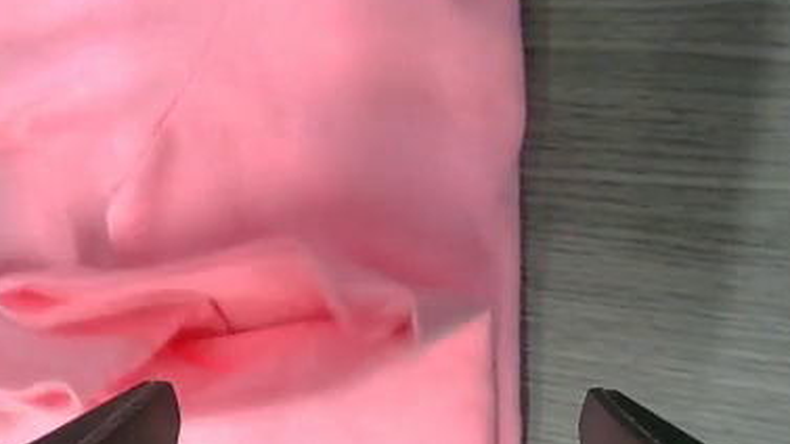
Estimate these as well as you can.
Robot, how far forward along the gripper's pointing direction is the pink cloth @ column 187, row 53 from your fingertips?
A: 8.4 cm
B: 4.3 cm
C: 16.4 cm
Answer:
A
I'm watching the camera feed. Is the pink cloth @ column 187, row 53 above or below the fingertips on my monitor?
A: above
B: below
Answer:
A
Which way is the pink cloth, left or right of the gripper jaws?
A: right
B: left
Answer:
B
